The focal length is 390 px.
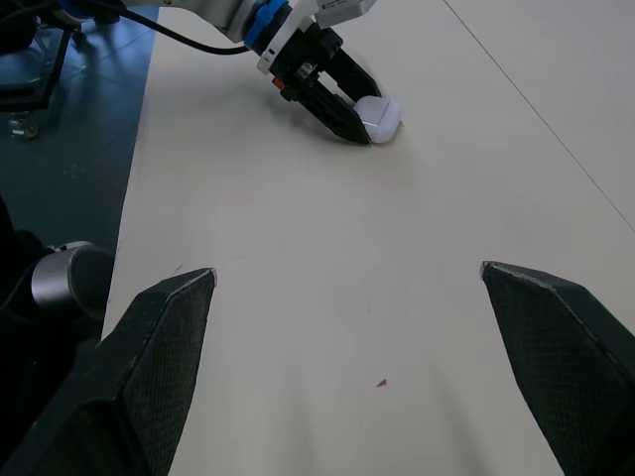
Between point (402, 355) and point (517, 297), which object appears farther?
point (402, 355)

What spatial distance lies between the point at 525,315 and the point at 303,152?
292 millimetres

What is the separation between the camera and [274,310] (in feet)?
0.850

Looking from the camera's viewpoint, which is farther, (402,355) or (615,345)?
(402,355)

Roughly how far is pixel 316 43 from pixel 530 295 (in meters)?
0.289

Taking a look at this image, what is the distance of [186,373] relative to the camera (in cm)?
8.1

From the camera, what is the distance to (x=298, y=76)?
32.3 centimetres

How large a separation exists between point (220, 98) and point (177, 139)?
6.7 cm

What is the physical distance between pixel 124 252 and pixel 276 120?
0.606 feet

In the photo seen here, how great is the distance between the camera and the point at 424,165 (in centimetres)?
34.6

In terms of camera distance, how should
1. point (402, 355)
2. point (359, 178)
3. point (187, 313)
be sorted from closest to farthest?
point (187, 313) < point (402, 355) < point (359, 178)

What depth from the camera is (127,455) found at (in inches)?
2.38

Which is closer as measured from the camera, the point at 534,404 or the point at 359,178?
the point at 534,404

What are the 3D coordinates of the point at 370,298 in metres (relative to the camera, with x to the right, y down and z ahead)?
(0.035, 0.041, 0.265)

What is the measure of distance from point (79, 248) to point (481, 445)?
1.245 feet

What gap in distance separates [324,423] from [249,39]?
0.300 metres

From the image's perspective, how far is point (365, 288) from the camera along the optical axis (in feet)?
0.885

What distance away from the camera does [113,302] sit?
26.6 cm

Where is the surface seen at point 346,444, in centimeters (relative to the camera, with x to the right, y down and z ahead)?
(1.5, 11.3, 21.2)

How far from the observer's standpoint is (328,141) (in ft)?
1.184

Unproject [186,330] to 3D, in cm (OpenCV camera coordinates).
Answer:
(-2.8, 1.9, 8.2)

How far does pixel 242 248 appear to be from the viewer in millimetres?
289

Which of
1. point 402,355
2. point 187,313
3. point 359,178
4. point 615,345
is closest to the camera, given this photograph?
point 615,345
